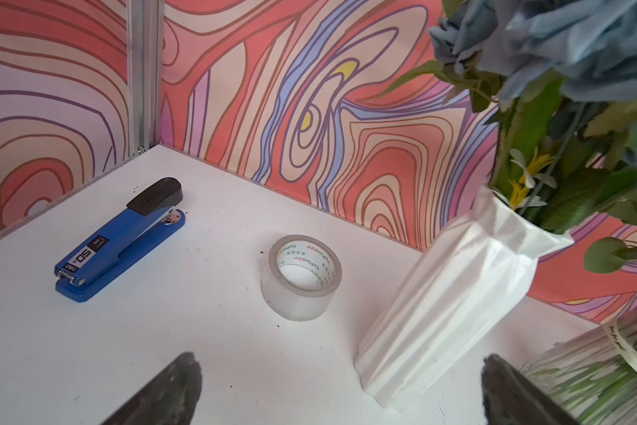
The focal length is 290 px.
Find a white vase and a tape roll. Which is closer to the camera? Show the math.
White vase: pixel (467, 282), depth ≈ 20.5 cm
Tape roll: pixel (292, 260), depth ≈ 40.5 cm
Comparison: 20.5 < 40.5
Closer: white vase
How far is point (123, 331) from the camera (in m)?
0.271
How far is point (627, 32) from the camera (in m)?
0.101
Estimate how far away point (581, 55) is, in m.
0.101
